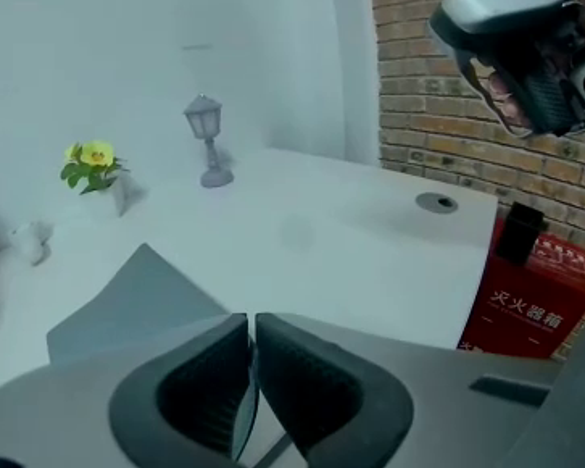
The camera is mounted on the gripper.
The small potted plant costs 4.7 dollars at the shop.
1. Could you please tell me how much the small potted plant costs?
The small potted plant costs 4.7 dollars.
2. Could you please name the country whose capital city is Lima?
Peru
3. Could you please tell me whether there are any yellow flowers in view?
Yes, there are
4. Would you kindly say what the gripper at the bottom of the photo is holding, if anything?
Nothing
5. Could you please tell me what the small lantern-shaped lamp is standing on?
The white table
6. distance from camera to the brick wall at column 414, row 76?
25.4 inches
